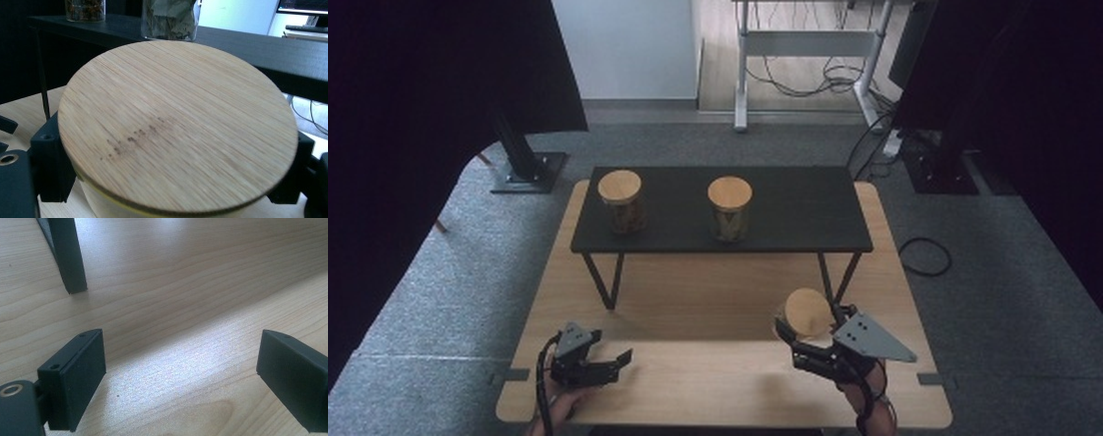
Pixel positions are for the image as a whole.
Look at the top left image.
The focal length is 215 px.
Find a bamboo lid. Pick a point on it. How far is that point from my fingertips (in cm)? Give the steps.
Where the fingertips would meet: at (157, 112), depth ≈ 11.2 cm
Bamboo lid: at (175, 125), depth ≈ 6.8 cm
Ahead = object depth - fingertip depth = 6.8 - 11.2 = -4.4 cm
Right of the fingertips ≈ 0.3 cm
Down from the fingertips ≈ 0.2 cm
Total distance = √(ahead² + right² + down²) = √((-4.4)² + 0.3² + 0.2²) = 4.4 cm
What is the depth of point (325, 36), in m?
1.176
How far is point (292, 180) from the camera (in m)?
0.079
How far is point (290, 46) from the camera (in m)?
0.240
